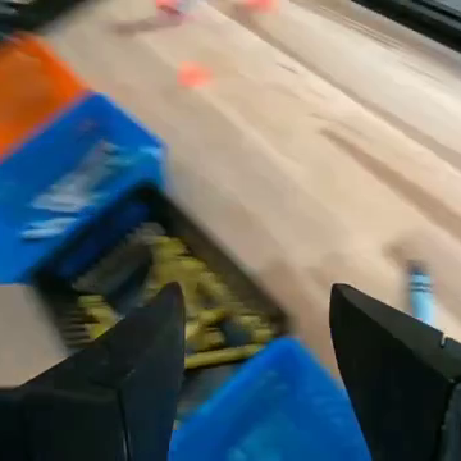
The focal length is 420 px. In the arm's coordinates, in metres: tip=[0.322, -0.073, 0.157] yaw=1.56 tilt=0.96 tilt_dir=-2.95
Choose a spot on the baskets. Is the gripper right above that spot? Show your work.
Baskets: at (288, 407)
Going straight down, the gripper lands at: (314, 398)
Error right in the picture ≈ -0.018 m
Error up in the picture ≈ 0.001 m
Picture right, in the arm's axes = (cos(yaw), sin(yaw)) = (cos(1.56), sin(1.56)) = (0.011, 1.000)
Picture up, in the arm's axes = (-sin(yaw), cos(yaw)) = (-1.000, 0.011)
Move = error right × picture right + error up × picture up = -0.018 × (0.011, 1.000) + 0.001 × (-1.000, 0.011) = (-0.001, -0.018) m
Goal = tip + move = (0.322, -0.073) + (-0.001, -0.018) = (0.321, -0.091) m
Distance to move = √((-0.001)² + (-0.018)²) = 0.018 m
Lined up (within 0.02 m)? 0.018 < 0.02, so yes
